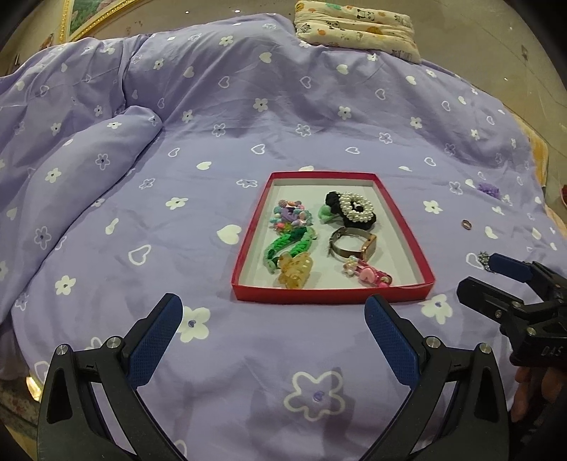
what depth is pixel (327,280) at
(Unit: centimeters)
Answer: 23.5 centimeters
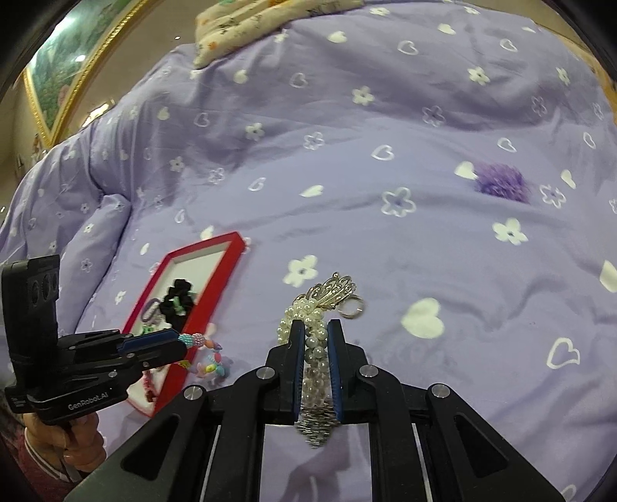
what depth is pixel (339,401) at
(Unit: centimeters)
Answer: 6.9 centimeters
